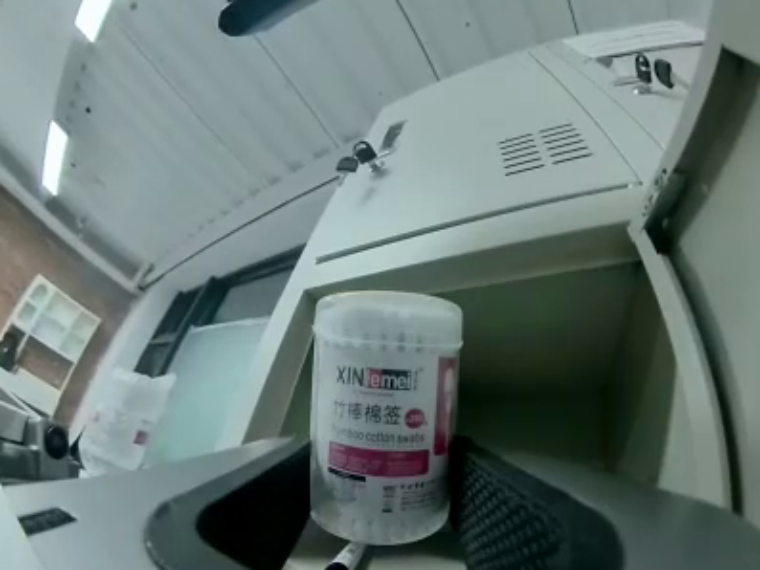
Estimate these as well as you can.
**In this image, is the jar at (385, 410) narrower than 0.08 m?
1. No
2. Yes**
2

